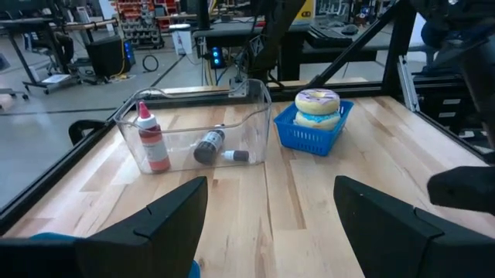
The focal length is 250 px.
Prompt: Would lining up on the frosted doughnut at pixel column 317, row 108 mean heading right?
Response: yes

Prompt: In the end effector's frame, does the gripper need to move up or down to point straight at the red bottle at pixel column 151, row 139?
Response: down

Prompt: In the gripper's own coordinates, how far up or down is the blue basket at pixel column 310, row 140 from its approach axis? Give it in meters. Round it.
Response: down 0.10 m

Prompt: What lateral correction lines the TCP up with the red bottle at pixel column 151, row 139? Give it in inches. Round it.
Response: left 7 in

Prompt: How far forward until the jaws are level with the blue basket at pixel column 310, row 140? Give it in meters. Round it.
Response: 0.32 m

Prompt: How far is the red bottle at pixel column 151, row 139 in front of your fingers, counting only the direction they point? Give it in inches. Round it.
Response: 11 in

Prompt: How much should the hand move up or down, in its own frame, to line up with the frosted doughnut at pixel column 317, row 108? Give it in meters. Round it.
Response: down 0.04 m

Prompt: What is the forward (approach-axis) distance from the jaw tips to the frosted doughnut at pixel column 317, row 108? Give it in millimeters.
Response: 340 mm

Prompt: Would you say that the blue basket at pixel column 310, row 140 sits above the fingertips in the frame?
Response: yes

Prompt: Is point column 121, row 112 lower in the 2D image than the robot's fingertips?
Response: no

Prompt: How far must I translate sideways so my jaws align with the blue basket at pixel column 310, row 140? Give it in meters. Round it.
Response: right 0.10 m

